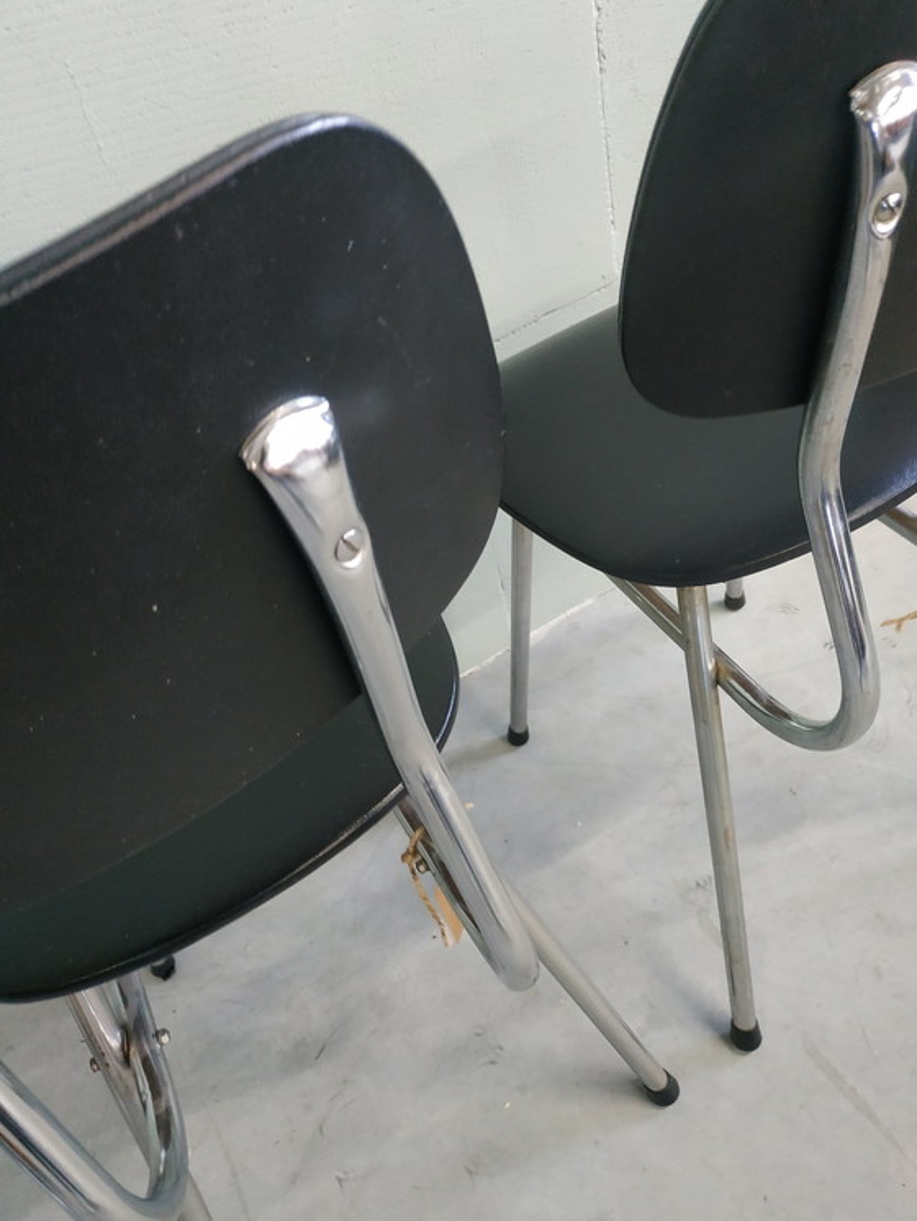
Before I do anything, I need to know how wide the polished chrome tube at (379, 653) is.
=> 2.2 cm
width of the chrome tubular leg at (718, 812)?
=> 1.9 cm
